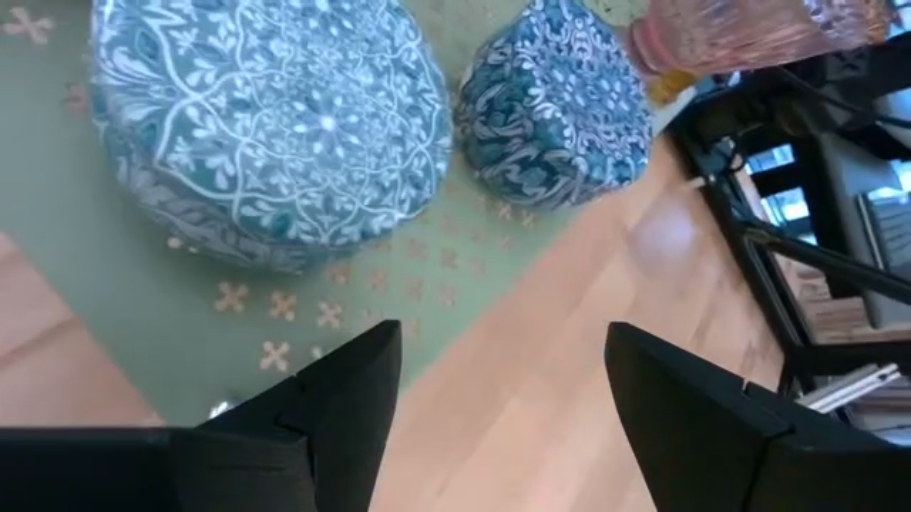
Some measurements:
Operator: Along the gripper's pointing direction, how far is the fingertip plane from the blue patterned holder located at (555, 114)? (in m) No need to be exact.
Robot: It's 0.03 m.
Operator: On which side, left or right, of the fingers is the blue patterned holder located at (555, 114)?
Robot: Pretty sure it's right.
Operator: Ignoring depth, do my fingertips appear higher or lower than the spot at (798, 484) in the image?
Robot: The fingertips are higher in the image.
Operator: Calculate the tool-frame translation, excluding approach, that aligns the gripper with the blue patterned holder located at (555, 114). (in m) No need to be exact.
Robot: Go 0.01 m right and 0.05 m up.
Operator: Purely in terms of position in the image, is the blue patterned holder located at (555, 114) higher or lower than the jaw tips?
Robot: The blue patterned holder located at (555, 114) is higher in the image.
